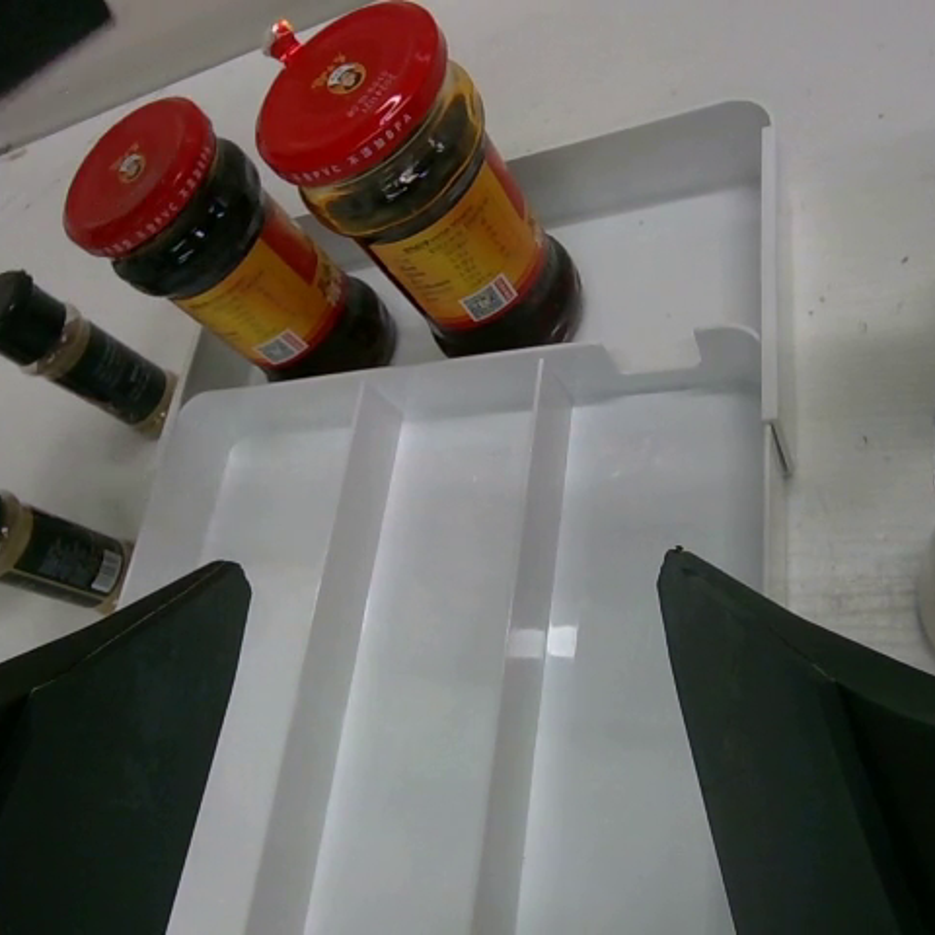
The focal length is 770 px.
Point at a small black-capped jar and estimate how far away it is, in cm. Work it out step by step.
Position in the image: (16, 320)
Edge pixels: (56, 384), (89, 322)
Span in the image = √((89 − 56)² + (384 − 322)²) = 70 px
Actual span ≈ 3.4 cm
Distance = focal length × actual span ÷ span in the image = 770 × 3.4 ÷ 70 = 37.4 cm
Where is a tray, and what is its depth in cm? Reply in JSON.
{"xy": [454, 750], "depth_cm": 27.0}
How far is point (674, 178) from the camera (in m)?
0.315
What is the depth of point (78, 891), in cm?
8.6
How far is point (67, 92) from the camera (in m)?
0.661
